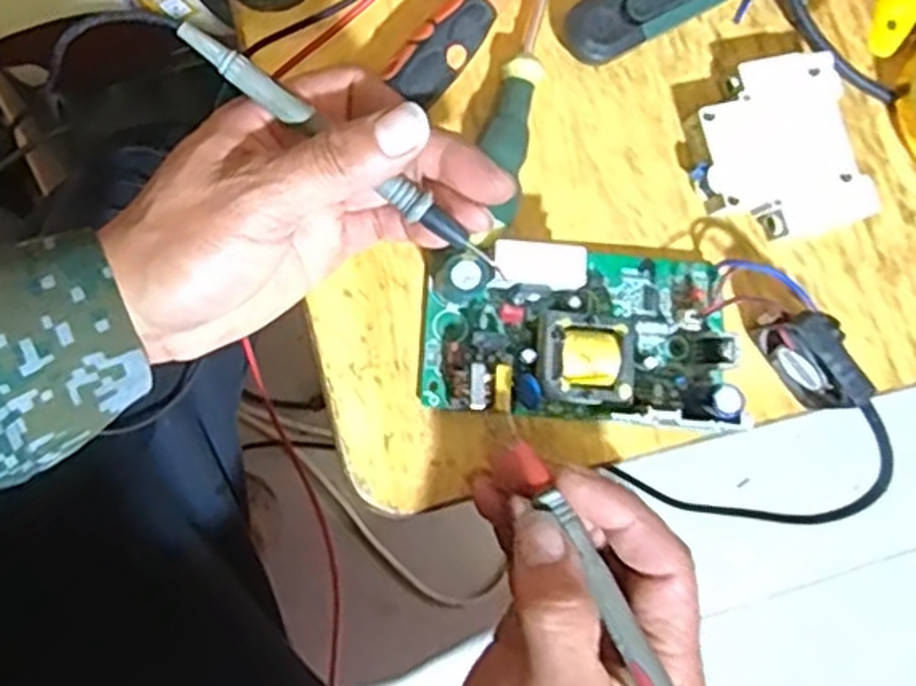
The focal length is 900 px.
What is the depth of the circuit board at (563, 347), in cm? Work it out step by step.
Edges: (421, 325), (739, 351)
True size ≈ 12.8 cm
Size in pixels = √((739 - 421)² + (351 - 325)²) = 319 px
Depth = focal length · true size / size in pixels = 900 · 12.8 / 319 = 36.1 cm
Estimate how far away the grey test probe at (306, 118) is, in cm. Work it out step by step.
Edges: (176, 28), (492, 261)
True size ≈ 14.1 cm
Size in pixels = √((492 - 176)² + (261 - 28)²) = 393 px
Depth = focal length · true size / size in pixels = 900 · 14.1 / 393 = 32.3 cm
